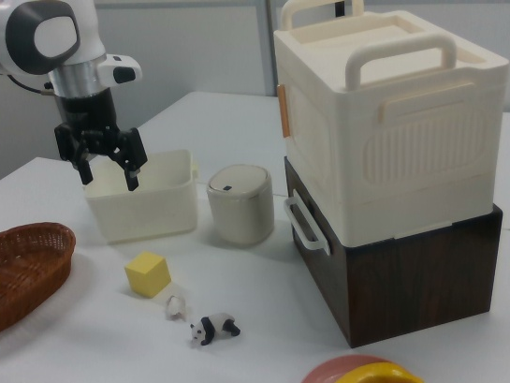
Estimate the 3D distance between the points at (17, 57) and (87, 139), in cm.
20.8
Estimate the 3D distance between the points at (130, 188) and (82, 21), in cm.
26.5
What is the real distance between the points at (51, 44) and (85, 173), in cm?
27.5
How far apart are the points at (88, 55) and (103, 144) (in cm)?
14.0
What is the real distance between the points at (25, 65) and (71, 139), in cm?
22.2
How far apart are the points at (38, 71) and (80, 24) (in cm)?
9.5
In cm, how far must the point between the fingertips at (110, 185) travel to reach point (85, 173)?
4.7
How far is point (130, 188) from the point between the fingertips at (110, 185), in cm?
4.8
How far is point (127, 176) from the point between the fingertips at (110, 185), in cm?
5.7
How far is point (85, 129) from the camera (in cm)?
84.9
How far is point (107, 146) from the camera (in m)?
0.881
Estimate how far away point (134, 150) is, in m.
0.872
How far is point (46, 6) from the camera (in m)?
0.710
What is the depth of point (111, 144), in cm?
88.0
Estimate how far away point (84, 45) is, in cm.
78.6
